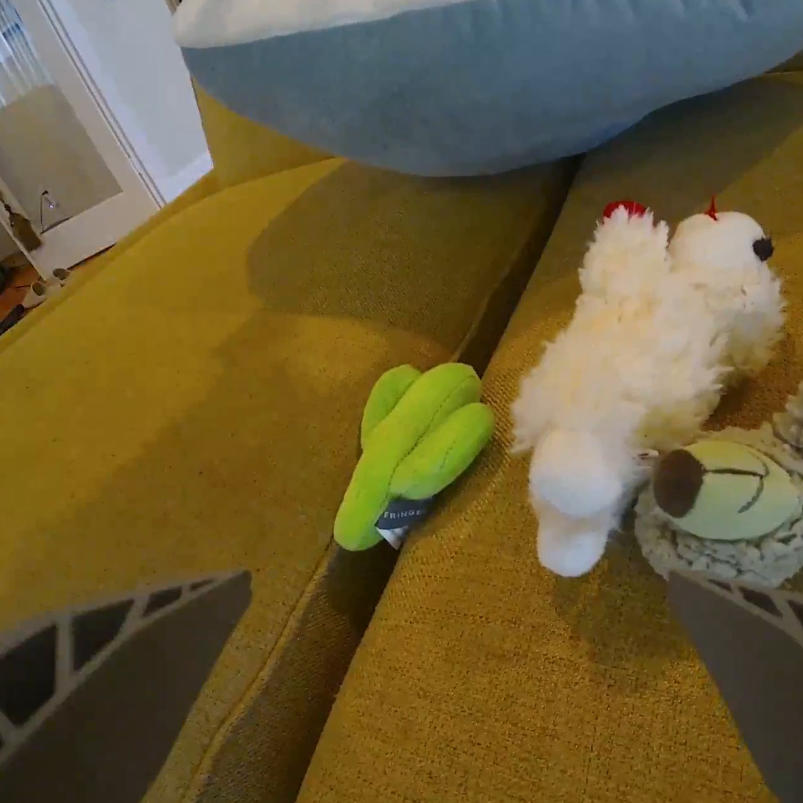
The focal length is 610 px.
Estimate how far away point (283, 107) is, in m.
0.388
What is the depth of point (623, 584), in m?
0.208
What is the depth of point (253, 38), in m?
0.354
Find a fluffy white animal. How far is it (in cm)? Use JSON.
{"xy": [675, 315], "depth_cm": 21.1}
